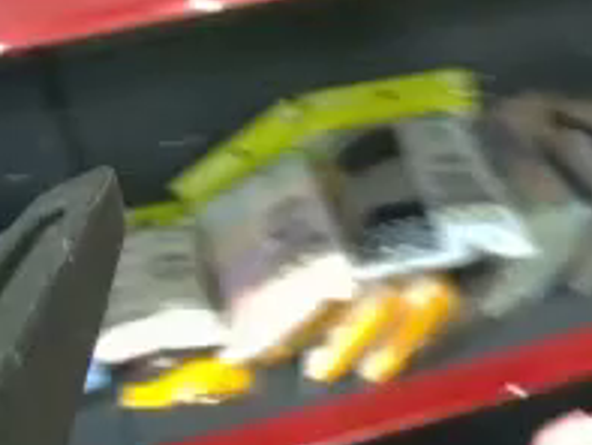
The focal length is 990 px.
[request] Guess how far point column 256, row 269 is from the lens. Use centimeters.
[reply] 85.3 cm
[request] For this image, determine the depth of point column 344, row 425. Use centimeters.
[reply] 81.9 cm
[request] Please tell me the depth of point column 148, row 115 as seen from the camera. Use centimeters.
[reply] 94.3 cm
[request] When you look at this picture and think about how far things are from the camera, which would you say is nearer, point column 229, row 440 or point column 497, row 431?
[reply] Point column 229, row 440
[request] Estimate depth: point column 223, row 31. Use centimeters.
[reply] 90.0 cm
